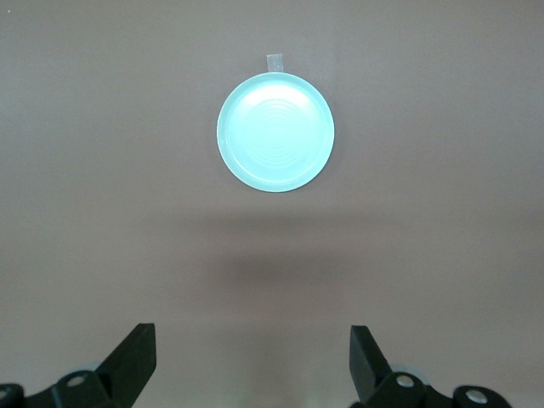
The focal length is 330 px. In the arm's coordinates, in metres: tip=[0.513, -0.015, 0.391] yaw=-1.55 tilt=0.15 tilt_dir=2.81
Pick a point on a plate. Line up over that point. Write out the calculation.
Plate: pixel (274, 122)
Where the gripper would land: (280, 190)
Gap right in the picture ~ -0.007 m
Gap up in the picture ~ 0.110 m
Picture right, in the arm's axes = (cos(yaw), sin(yaw)) = (cos(-1.55), sin(-1.55)) = (0.021, -1.000)
Picture up, in the arm's axes = (-sin(yaw), cos(yaw)) = (1.000, 0.021)
Move = gap right * picture right + gap up * picture up = -0.007 * (0.021, -1.000) + 0.110 * (1.000, 0.021) = (0.110, 0.009) m
Target = tip + move = (0.513, -0.015) + (0.110, 0.009) = (0.623, -0.006) m
Distance to move = sqrt(0.110**2 + 0.009**2) = 0.110 m
Lined up before moving (within 0.02 m)? 0.110 >= 0.02, so no
